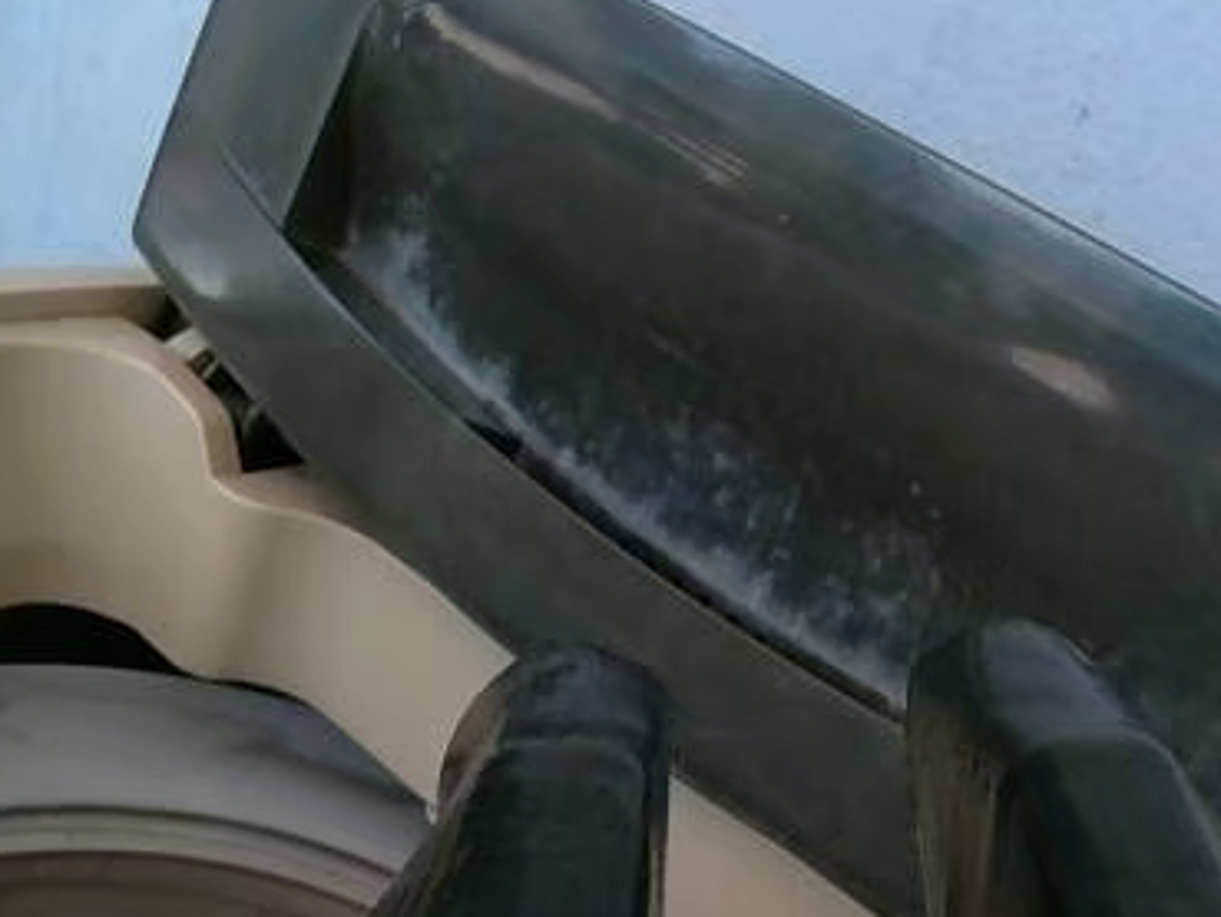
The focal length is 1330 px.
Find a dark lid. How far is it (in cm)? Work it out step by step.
Pixel: (713, 382)
Edge pixels: (742, 810), (1061, 226)
Size in pixels = √((1061 - 742)² + (810 - 226)²) = 665 px
Real size ≈ 16.4 cm
Depth = focal length · real size / size in pixels = 1330 · 16.4 / 665 = 32.8 cm
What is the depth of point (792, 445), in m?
0.35
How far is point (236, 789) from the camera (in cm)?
41.7
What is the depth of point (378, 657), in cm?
40.1
